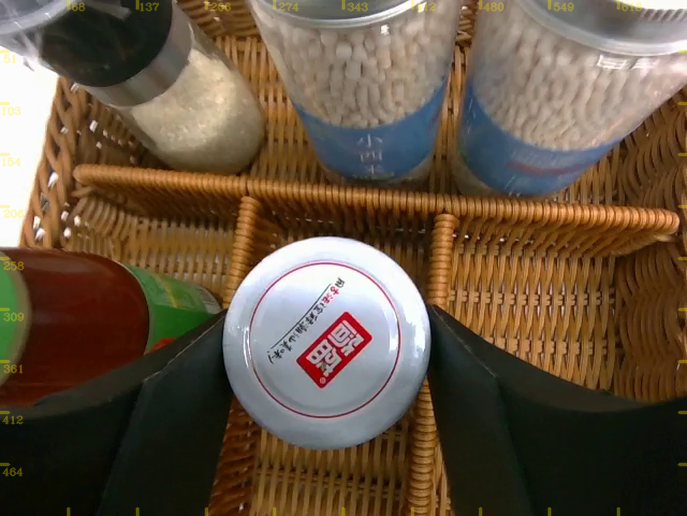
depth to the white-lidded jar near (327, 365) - 4.5 in
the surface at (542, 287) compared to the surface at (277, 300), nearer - the surface at (277, 300)
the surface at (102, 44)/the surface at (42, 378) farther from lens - the surface at (102, 44)
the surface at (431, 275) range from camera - 6.6 in
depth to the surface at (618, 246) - 7.2 in
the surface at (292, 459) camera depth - 8.3 in
